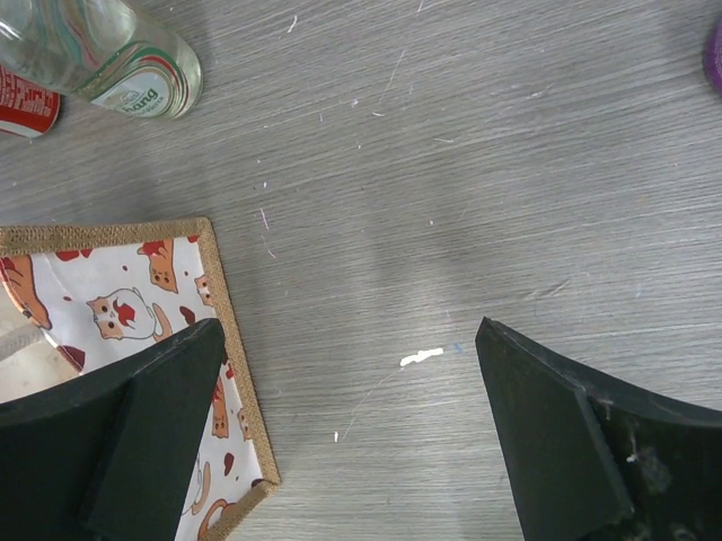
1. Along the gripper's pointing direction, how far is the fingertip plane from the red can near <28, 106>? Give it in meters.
0.234 m.
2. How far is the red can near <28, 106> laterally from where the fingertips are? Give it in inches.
Left 9.8 in.
